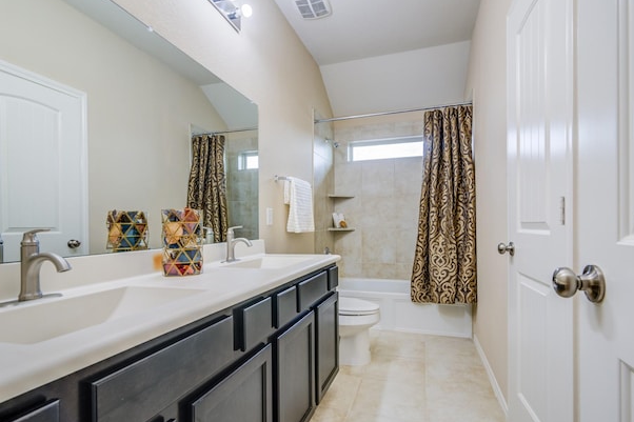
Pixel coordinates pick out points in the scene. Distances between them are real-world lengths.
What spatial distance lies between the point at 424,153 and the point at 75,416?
2.95 m

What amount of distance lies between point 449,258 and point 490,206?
0.89m

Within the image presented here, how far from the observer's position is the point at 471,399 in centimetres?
178

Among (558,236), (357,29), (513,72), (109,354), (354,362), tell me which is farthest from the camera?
(357,29)

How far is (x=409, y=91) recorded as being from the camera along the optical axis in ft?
10.9

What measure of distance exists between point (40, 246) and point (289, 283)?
2.61 feet

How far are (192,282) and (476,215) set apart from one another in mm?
2332

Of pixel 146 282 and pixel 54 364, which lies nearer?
pixel 54 364

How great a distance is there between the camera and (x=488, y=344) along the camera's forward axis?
2.06 m

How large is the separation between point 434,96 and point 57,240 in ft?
11.0

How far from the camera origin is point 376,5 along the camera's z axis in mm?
2356

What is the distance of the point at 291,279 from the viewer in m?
1.25

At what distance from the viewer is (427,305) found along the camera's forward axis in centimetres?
289

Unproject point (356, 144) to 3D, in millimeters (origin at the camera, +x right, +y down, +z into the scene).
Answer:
(467, -782, 3736)

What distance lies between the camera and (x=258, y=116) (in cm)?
204

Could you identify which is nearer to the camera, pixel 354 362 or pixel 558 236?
pixel 558 236

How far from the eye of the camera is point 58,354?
48cm

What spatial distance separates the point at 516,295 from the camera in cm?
130

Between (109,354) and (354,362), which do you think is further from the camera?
(354,362)

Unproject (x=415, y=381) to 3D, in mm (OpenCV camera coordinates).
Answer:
(624, 1081, 1996)

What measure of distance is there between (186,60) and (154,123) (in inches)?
15.1

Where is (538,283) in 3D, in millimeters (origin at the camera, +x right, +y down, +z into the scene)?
(766, 251, 1085)

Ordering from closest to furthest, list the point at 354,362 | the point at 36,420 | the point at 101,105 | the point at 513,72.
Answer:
the point at 36,420 < the point at 101,105 < the point at 513,72 < the point at 354,362
